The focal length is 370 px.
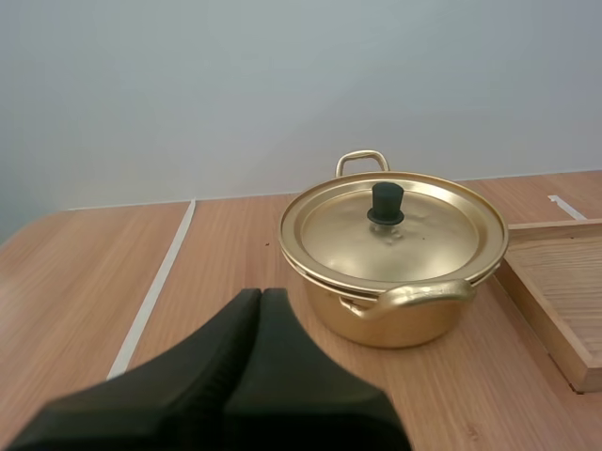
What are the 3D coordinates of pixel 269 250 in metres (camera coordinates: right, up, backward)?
(-0.041, -0.028, -0.391)

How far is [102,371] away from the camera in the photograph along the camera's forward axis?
27.0 cm

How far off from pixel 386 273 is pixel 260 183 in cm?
28.8

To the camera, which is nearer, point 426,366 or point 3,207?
point 426,366

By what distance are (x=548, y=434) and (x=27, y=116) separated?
1.885 ft

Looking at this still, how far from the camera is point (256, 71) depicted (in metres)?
0.411

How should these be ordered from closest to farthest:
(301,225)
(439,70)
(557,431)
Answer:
(557,431) < (301,225) < (439,70)

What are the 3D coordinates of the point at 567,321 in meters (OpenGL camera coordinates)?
(0.194, -0.073, -0.270)

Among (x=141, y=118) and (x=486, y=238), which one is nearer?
(x=486, y=238)

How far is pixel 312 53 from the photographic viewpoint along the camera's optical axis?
404 mm

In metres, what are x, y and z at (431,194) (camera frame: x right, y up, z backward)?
(0.108, 0.026, -0.319)

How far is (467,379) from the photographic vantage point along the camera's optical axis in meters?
0.247

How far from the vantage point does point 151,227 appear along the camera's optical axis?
44.9cm

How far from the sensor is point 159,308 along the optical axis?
0.325m

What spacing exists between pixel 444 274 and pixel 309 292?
100 mm

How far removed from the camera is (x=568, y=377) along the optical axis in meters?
0.240

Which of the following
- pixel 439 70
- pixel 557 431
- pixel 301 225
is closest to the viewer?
pixel 557 431

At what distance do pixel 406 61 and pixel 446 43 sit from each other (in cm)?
4.6

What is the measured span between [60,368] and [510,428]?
0.315 meters

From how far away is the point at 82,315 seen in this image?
32.5 centimetres

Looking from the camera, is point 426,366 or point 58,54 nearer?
point 426,366

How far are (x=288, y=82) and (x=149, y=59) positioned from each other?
0.154m

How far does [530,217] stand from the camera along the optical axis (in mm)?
406
